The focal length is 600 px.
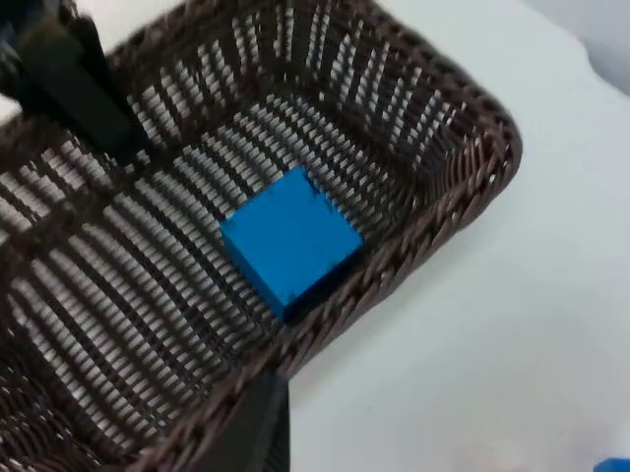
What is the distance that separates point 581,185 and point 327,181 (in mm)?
223

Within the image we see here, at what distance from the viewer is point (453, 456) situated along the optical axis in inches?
16.22

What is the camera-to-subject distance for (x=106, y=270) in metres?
0.480

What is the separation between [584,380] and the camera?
17.27 inches

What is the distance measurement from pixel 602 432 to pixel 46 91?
0.405 meters

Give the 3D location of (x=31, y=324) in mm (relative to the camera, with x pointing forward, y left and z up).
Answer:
(458, 213, -54)

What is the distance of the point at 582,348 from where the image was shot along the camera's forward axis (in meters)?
0.451

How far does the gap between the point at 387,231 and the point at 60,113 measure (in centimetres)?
26.9

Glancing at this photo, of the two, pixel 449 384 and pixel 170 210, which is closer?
pixel 449 384

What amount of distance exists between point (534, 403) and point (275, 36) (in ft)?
1.160

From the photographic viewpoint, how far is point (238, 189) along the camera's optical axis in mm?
505

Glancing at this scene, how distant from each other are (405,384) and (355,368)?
3.7 cm

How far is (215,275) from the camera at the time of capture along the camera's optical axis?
47.2 cm

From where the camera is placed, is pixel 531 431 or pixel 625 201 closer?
pixel 531 431

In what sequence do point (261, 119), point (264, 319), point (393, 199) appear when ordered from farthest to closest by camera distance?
point (261, 119) → point (393, 199) → point (264, 319)

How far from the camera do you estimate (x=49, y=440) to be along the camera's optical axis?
0.393 metres

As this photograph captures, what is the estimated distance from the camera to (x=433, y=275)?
0.484 m

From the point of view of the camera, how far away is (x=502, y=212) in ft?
1.687

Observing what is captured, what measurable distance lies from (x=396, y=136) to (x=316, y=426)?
23.4cm

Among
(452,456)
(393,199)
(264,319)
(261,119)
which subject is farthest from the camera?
(261,119)

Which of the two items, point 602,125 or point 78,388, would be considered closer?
point 78,388

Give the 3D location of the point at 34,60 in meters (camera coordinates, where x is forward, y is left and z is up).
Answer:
(0.268, 0.123, 0.085)

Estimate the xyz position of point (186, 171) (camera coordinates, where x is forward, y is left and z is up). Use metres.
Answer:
(0.518, 0.110, 0.070)
